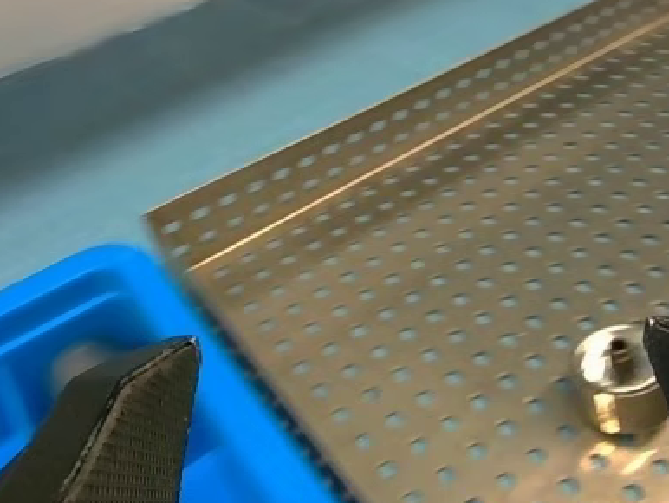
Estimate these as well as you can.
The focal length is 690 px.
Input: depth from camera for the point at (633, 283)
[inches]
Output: Approximately 11.6 inches.
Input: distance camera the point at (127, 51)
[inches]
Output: Approximately 19.8 inches.
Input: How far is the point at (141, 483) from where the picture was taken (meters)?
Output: Approximately 0.081 meters.
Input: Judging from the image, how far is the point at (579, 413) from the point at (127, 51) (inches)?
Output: Approximately 16.0 inches.
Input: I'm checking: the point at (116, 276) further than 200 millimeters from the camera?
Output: Yes.
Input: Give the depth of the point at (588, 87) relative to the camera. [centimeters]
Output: Approximately 40.5 centimeters.
